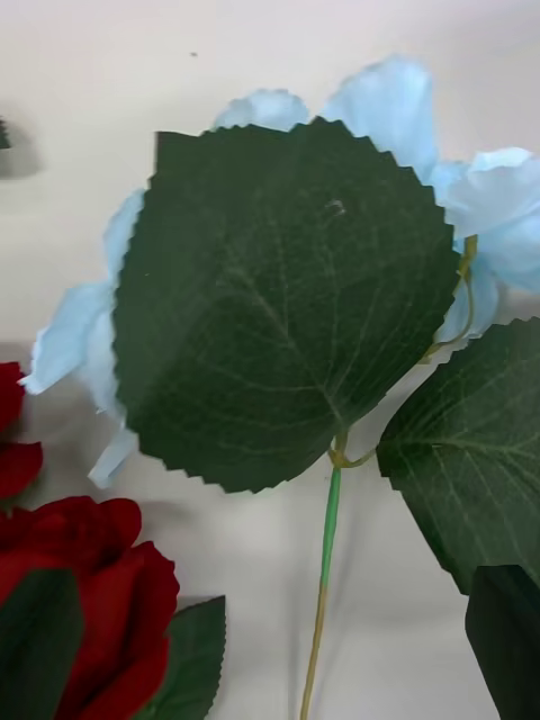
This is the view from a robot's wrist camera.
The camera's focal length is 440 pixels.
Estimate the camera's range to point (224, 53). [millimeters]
195 mm

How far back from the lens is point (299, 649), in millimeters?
175 mm

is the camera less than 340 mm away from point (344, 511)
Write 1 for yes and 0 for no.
1

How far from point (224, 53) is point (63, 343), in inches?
6.3 in

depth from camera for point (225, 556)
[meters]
0.180 m

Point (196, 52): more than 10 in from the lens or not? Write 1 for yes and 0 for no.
0

